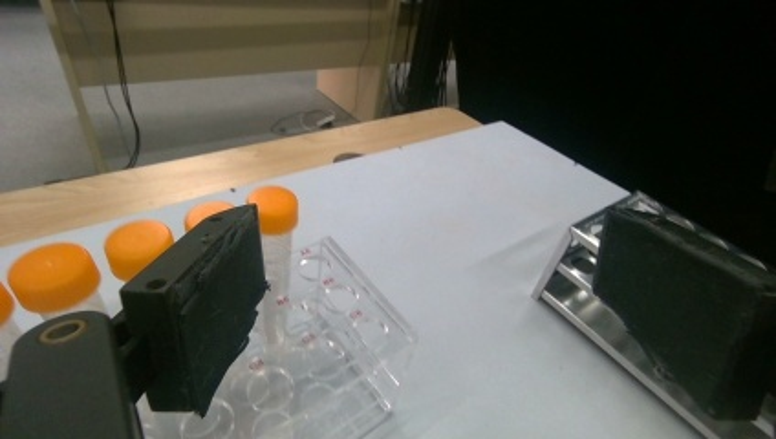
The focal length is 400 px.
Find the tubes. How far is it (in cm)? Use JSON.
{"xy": [273, 207], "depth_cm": 16.1}
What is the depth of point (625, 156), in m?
1.041
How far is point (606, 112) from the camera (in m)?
1.048
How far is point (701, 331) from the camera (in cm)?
7.3
